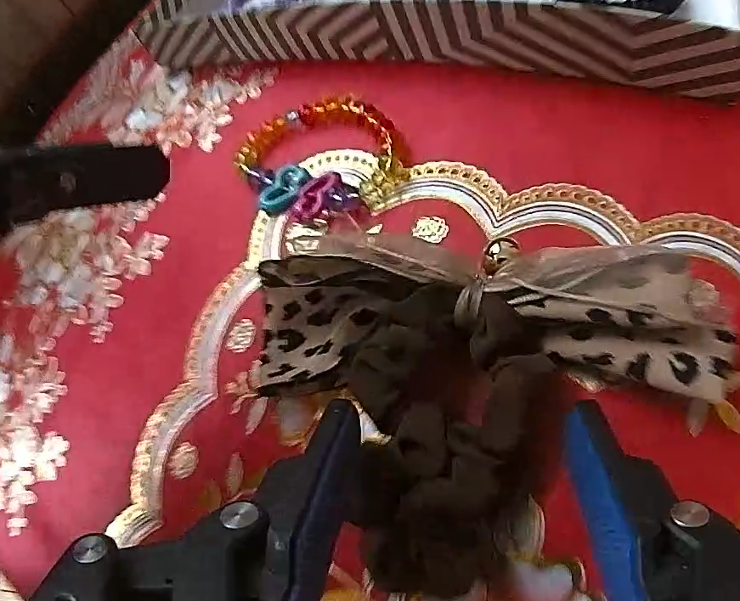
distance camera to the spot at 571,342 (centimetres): 13.1
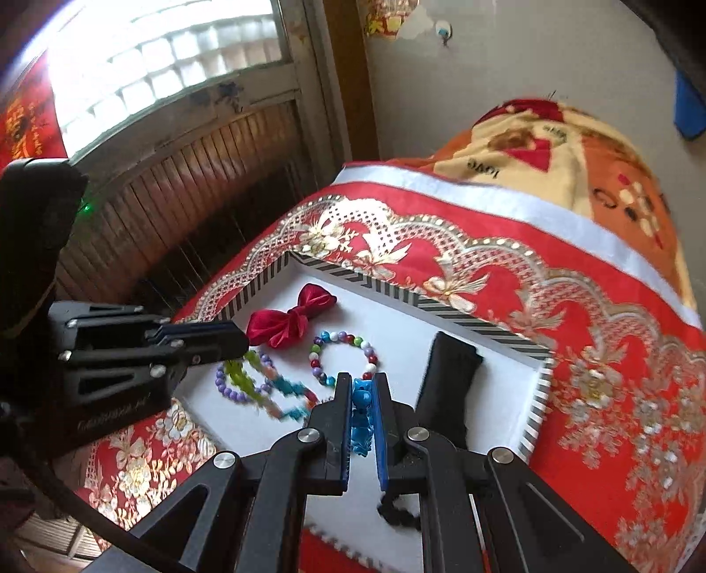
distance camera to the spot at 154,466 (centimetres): 20.7
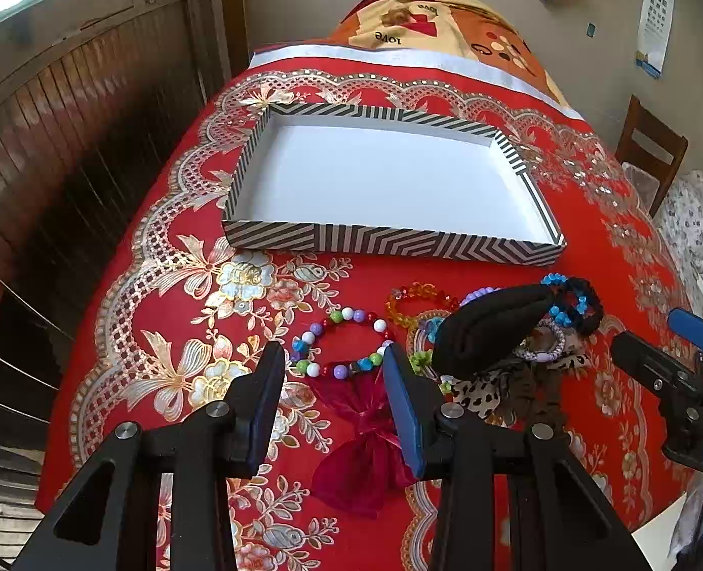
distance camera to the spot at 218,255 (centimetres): 26.3
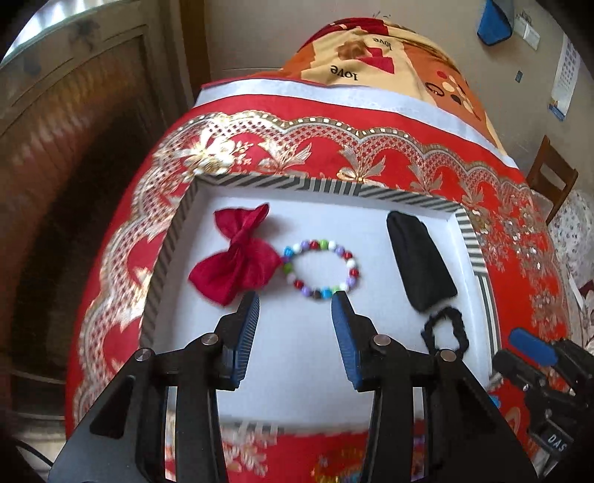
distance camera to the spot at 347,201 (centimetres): 25.0
